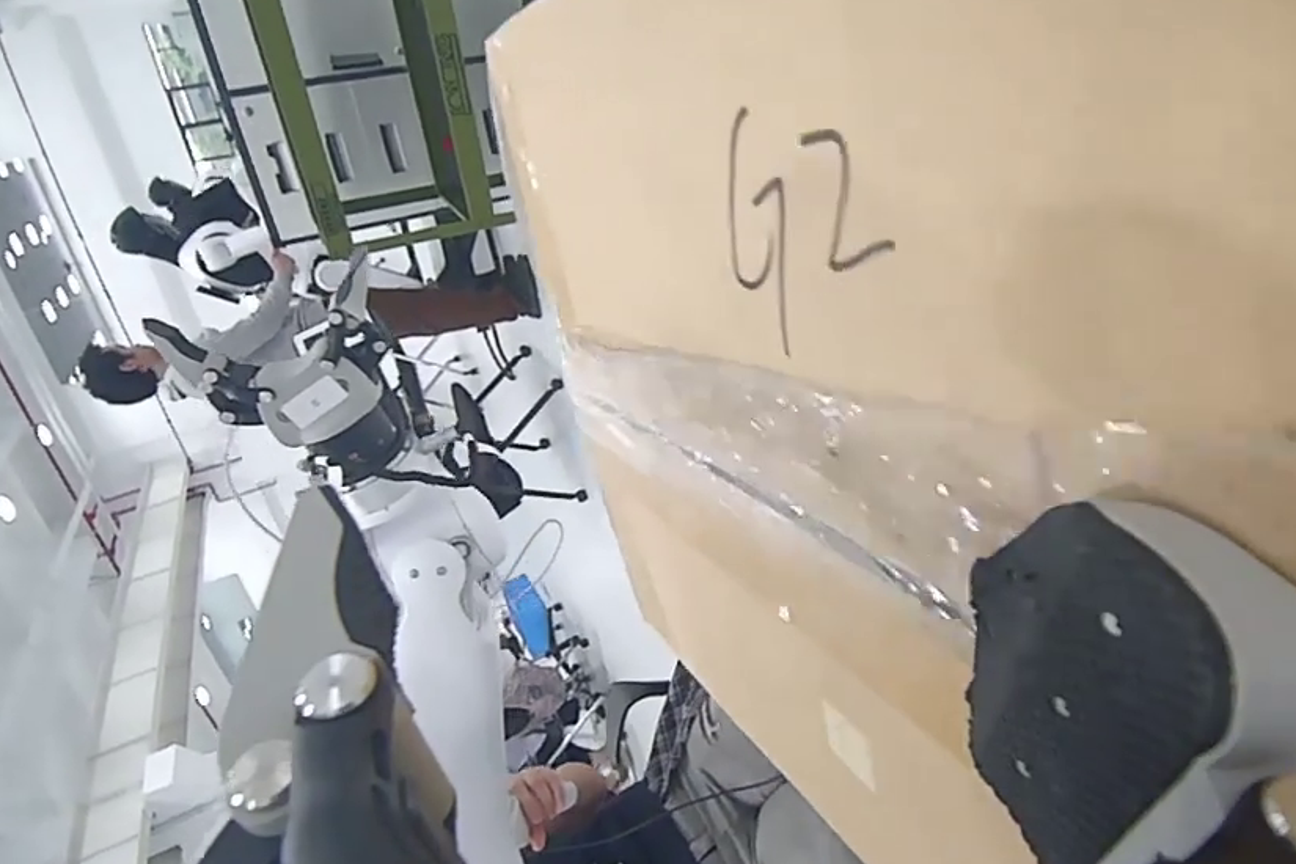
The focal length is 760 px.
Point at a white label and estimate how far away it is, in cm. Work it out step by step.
Location: (842, 737)
Edges: (821, 711), (874, 772)
Size in the image = sqrt((874 - 821)^2 + (772 - 711)^2) = 81 px
Physical size: about 2.0 cm
Depth = focal length * physical size / size in the image = 760 * 2.0 / 81 = 18.8 cm
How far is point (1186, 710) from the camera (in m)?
0.07
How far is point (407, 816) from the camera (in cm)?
7.2
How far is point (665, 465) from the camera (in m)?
0.23
